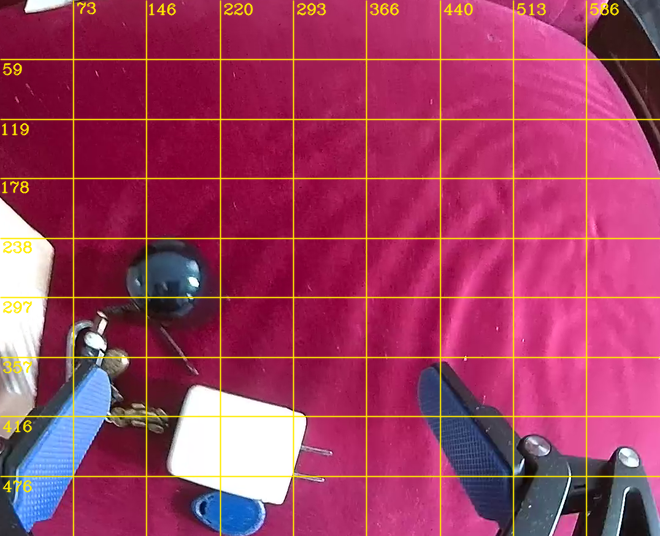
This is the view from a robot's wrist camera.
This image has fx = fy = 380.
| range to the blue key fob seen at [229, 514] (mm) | 141 |
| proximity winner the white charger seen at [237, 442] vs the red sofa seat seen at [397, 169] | white charger |
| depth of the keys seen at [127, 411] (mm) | 146 |
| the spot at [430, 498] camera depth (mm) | 165 |
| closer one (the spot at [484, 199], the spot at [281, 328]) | spot at [281, 328] |
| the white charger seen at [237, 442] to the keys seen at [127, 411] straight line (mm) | 57 |
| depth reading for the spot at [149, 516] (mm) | 136 |
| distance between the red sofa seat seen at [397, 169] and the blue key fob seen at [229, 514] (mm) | 203 |
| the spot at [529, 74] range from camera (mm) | 276 |
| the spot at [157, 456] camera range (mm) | 147 |
